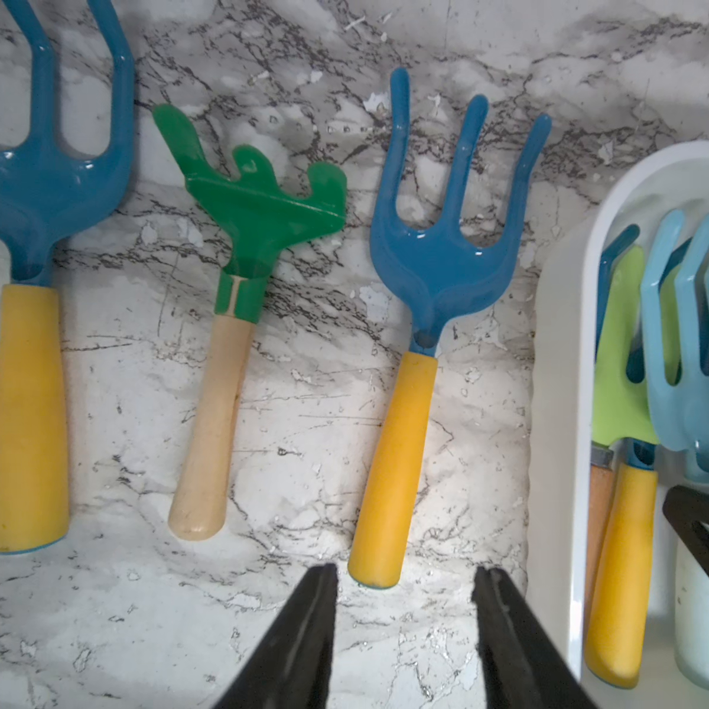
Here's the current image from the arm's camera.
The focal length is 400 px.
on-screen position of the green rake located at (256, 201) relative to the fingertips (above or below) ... above
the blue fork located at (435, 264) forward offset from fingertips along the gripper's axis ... 125 mm
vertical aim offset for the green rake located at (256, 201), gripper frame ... 67 mm up
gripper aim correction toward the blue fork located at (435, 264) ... 16 mm right; 41 mm up
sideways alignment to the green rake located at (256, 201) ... 65 mm left
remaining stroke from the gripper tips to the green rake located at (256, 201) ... 123 mm
